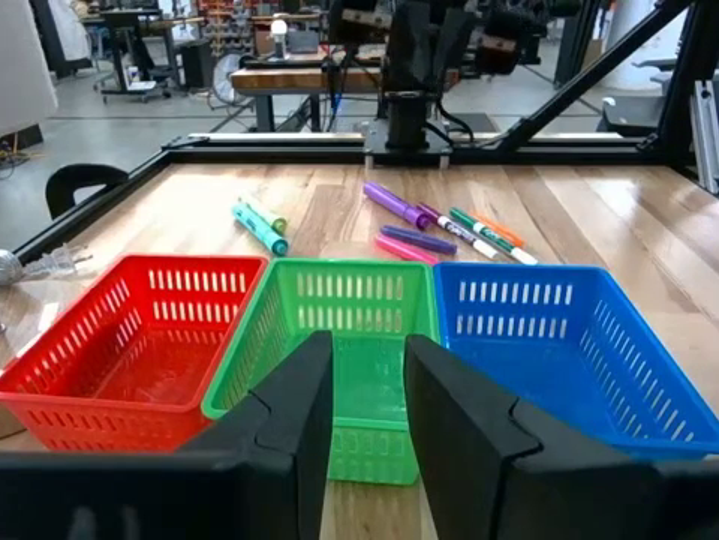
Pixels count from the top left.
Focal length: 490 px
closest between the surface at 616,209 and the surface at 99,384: surface at 99,384
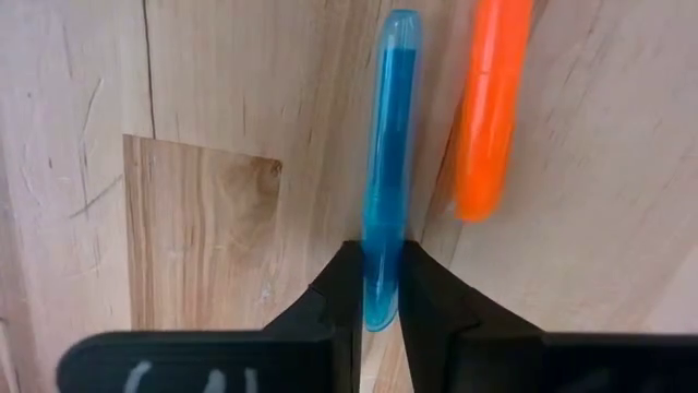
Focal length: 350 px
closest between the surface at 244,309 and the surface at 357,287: surface at 357,287
